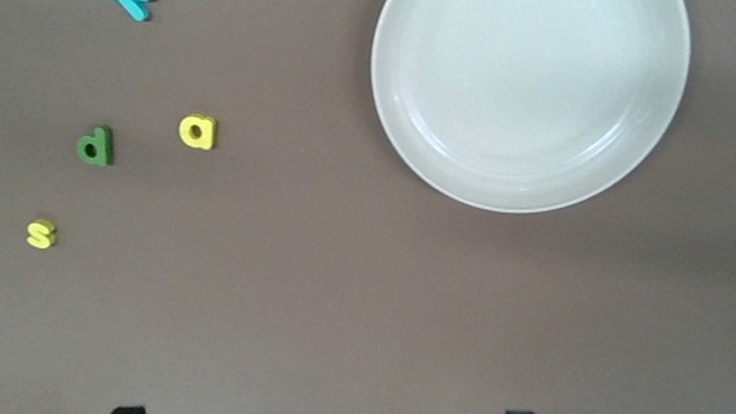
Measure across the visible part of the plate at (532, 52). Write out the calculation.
Actual span ≈ 19.6 cm
Edge pixels: (372, 57), (688, 57)
Span in pixels = 688 - 372 = 316 px
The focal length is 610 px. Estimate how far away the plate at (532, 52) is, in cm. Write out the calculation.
Distance = focal length * actual span / span in pixels = 610 * 19.6 / 316 = 37.8 cm
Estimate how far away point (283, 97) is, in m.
0.442
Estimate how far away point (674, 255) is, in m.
0.448
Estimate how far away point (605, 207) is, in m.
0.440
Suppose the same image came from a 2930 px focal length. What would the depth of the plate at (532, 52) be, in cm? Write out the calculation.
Distance = focal length * actual span / span in pixels = 2930 * 19.6 / 316 = 181.7 cm
